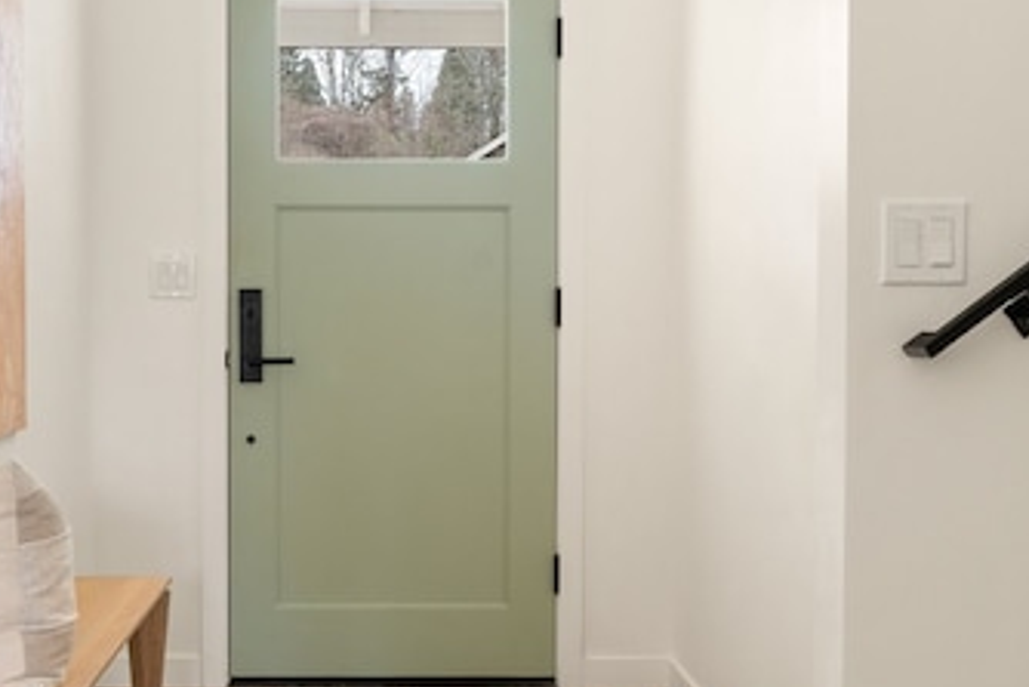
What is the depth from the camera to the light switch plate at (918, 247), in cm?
183.2
